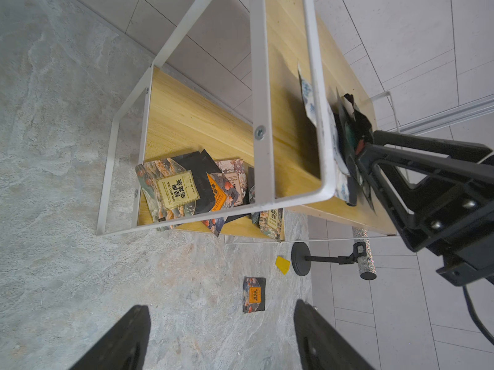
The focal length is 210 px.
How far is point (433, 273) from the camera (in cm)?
58.1
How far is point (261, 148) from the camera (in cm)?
10.7
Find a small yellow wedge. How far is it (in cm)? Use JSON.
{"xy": [283, 264], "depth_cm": 64.5}
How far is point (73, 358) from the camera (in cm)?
28.6
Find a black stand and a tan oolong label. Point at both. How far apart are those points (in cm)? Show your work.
Black stand: pixel (300, 259), depth ~ 70.0 cm
Tan oolong label: pixel (177, 192), depth ~ 25.1 cm
Gap in the image plane ~ 38.0 cm
Depth gap = 70.0 - 25.1 = 44.9 cm
Straight-line distance = sqrt(gap in the image plane**2 + depth gap**2) = sqrt(38.0**2 + 44.9**2) = 58.8 cm
